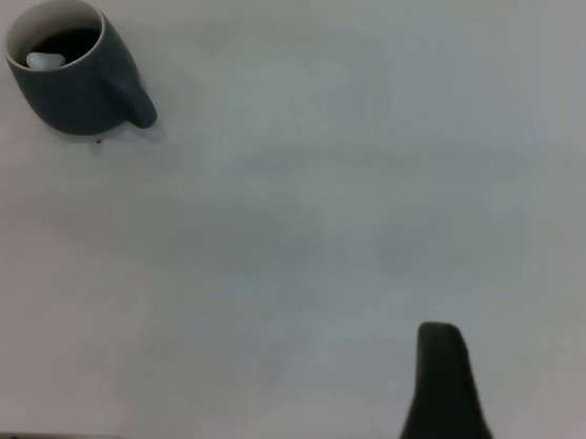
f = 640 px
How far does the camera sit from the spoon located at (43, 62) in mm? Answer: Roughly 512 mm
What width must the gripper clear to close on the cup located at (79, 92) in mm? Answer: Roughly 91 mm
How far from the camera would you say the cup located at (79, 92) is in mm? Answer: Roughly 511 mm
